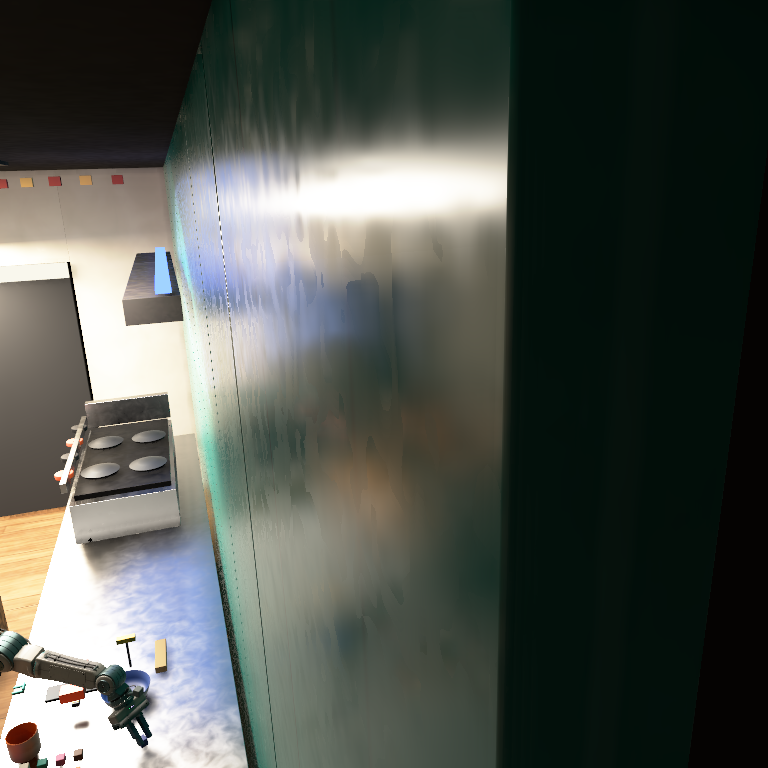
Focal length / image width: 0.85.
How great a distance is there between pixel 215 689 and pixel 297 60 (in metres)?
2.345

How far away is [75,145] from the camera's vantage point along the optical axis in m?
2.652

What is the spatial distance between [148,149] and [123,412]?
181.1 centimetres

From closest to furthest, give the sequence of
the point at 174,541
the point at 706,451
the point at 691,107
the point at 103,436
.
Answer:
the point at 691,107
the point at 706,451
the point at 174,541
the point at 103,436

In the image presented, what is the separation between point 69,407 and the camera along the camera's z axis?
18.089ft

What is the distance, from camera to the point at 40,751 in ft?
6.705

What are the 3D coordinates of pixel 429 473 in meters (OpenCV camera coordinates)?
(0.016, 0.032, 0.237)

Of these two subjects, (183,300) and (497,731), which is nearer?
(497,731)

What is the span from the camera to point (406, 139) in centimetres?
21.8

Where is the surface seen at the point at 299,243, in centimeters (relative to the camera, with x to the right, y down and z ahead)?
(-5.3, -8.8, 41.0)

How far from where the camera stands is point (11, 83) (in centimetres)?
116.1

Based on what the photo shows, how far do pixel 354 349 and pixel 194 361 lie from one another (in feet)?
10.447

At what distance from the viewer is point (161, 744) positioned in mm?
2054

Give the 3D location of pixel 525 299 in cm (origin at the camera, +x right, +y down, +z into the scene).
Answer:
(3.6, -2.2, 16.8)

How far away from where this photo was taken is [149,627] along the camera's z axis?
260.9cm

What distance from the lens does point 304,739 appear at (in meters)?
0.724

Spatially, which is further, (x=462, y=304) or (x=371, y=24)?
(x=371, y=24)

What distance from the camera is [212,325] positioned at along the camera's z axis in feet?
4.673

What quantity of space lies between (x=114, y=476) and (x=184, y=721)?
1623 millimetres

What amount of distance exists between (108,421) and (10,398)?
5.712 feet

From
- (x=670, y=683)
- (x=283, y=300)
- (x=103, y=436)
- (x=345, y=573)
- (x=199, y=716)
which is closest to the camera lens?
(x=670, y=683)

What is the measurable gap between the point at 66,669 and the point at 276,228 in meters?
2.039

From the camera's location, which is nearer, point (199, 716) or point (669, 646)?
point (669, 646)
